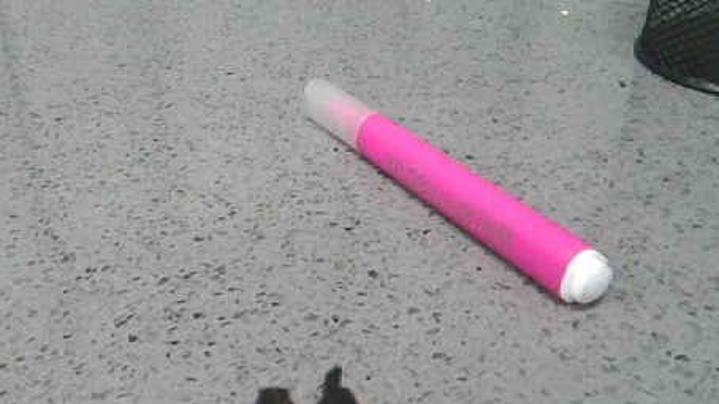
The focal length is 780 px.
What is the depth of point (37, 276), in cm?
22.3
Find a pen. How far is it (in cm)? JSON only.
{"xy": [555, 257], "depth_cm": 19.8}
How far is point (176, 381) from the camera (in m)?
0.187
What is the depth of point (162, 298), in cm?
21.3
